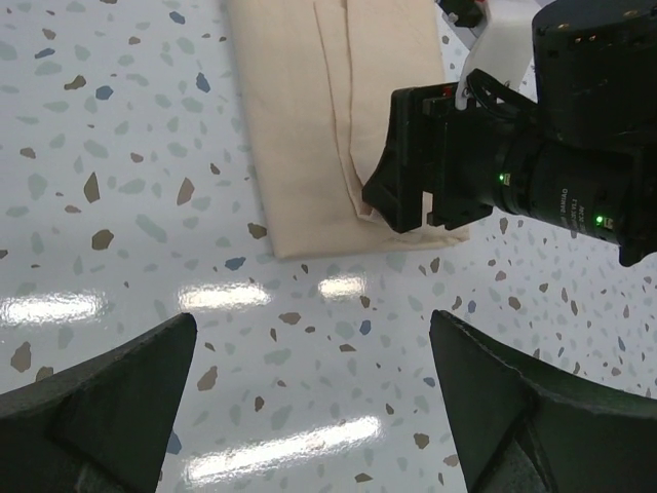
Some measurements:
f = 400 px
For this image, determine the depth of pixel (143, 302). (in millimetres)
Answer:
328 mm, roughly.
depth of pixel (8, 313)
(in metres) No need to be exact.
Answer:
Depth: 0.29 m.
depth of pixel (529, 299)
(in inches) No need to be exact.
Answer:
It's roughly 20 in from the lens.
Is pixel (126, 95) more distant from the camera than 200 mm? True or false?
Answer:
True.
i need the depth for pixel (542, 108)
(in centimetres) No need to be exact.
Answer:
Pixel (542, 108) sits about 19 cm away.
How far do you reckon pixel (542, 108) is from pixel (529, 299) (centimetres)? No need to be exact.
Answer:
It comes to 38 cm.
